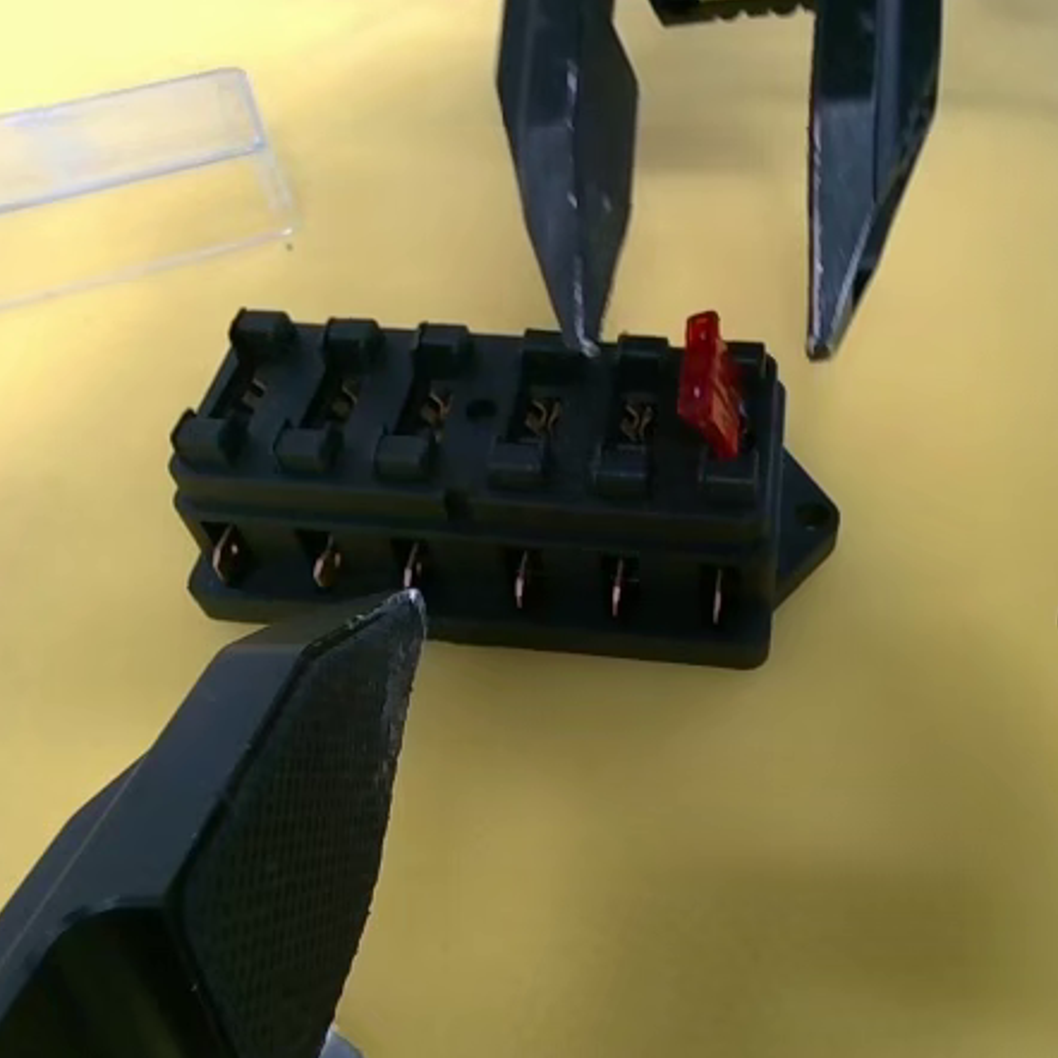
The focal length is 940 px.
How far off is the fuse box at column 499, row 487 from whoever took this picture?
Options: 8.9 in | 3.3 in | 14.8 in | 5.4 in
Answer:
5.4 in
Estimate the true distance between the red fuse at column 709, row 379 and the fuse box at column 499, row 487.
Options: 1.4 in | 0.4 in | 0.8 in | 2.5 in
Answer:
1.4 in
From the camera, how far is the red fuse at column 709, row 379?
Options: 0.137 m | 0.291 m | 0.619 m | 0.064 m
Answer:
0.137 m
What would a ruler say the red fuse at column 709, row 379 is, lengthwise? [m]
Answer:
0.020 m
